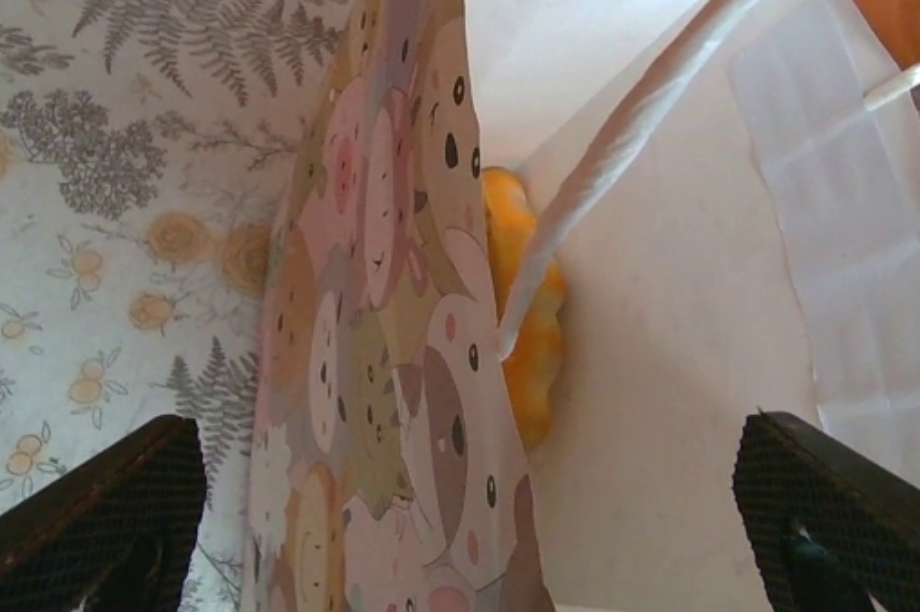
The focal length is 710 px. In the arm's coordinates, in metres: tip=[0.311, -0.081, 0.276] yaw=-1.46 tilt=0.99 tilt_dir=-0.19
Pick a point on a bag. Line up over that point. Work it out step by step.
Bag: at (770, 261)
Going straight down, the gripper lands at: (228, 521)
Offset right in the picture: about 0.134 m
Offset up in the picture: about 0.071 m
Picture right, in the arm's axes = (cos(yaw), sin(yaw)) = (cos(-1.46), sin(-1.46)) = (0.111, -0.994)
Picture up, in the arm's axes = (-sin(yaw), cos(yaw)) = (0.994, 0.111)
Move = offset right * picture right + offset up * picture up = 0.134 * (0.111, -0.994) + 0.071 * (0.994, 0.111) = (0.085, -0.125) m
New position = tip + move = (0.311, -0.081) + (0.085, -0.125) = (0.396, -0.206) m
Length of the move = sqrt(0.085^2 + (-0.125)^2) = 0.151 m
Lined up before moving (within 0.02 m)? 0.151 >= 0.02, so no
